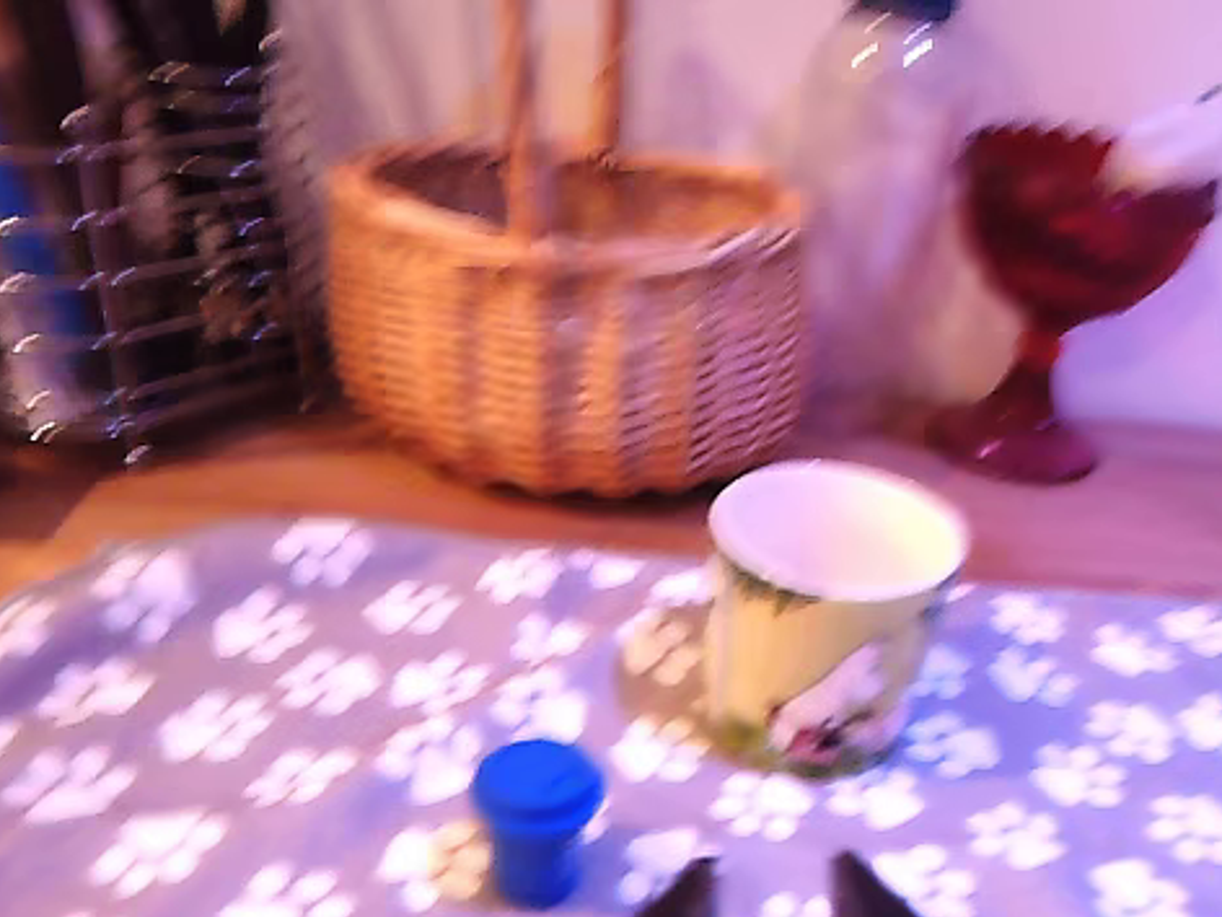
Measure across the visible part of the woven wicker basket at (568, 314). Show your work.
Physical span ~ 20.3 cm
Opposite edges: (327, 249), (803, 249)
Span in the image = 803 - 327 = 476 px
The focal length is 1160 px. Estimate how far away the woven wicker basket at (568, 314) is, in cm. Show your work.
Distance = focal length * physical span / span in the image = 1160 * 20.3 / 476 = 49.5 cm
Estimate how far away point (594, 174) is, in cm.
58.7
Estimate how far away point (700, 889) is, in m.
0.119
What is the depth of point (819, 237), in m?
0.626
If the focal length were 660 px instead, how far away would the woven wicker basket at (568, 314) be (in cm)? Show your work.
Distance = focal length * physical span / span in the image = 660 * 20.3 / 476 = 28.1 cm
